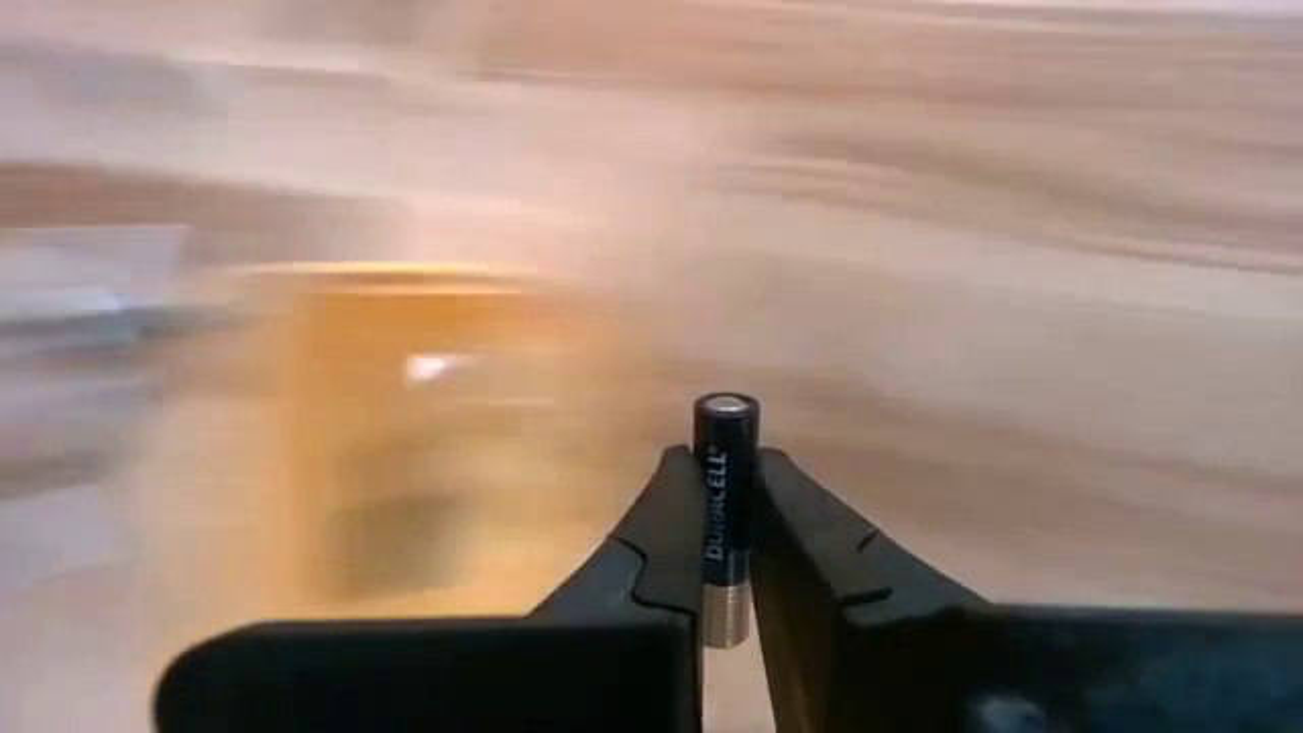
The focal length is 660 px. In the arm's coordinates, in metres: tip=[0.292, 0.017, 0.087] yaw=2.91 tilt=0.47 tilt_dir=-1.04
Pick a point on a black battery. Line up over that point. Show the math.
Black battery: at (727, 489)
Going straight down, the gripper lands at: (807, 422)
Offset right in the image ≈ 0.003 m
Offset up in the image ≈ 0.001 m
Image right, in the arm's axes = (cos(yaw), sin(yaw)) = (cos(2.91), sin(2.91)) = (-0.973, 0.230)
Image up, in the arm's axes = (-sin(yaw), cos(yaw)) = (-0.230, -0.973)
Move = offset right * image right + offset up * image up = 0.003 * (-0.973, 0.230) + 0.001 * (-0.230, -0.973) = (-0.003, 0.000) m
Goal = tip + move = (0.292, 0.017) + (-0.003, 0.000) = (0.289, 0.017) m
Length of the move = sqrt((-0.003)^2 + 0.000^2) = 0.003 m
Lined up before moving (within 0.02 m)? 0.003 < 0.02, so yes
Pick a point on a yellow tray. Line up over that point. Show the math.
Yellow tray: at (387, 448)
Going straight down, the gripper lands at: (807, 422)
Offset right in the image ≈ -0.152 m
Offset up in the image ≈ -0.015 m
Image right, in the arm's axes = (cos(yaw), sin(yaw)) = (cos(2.91), sin(2.91)) = (-0.973, 0.230)
Image up, in the arm's axes = (-sin(yaw), cos(yaw)) = (-0.230, -0.973)
Move = offset right * image right + offset up * image up = -0.152 * (-0.973, 0.230) + (-0.015) * (-0.230, -0.973) = (0.151, -0.020) m
Goal = tip + move = (0.292, 0.017) + (0.151, -0.020) = (0.443, -0.003) m
Length of the move = sqrt(0.151^2 + (-0.020)^2) = 0.152 m
Lined up before moving (within 0.02 m)? 0.152 >= 0.02, so no
